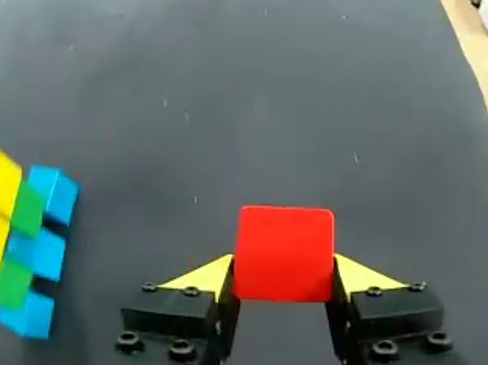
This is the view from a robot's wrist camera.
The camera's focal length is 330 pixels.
Which way should a wrist camera swing, right or left, to re-center its view from the green cube @ (28, 209) to the red cube @ (286, 245)? Return JSON.
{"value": "right"}

Would the centre of the photo get closer to the green cube @ (28, 209) if the green cube @ (28, 209) were nudged slightly rightward? Return JSON.
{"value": "yes"}

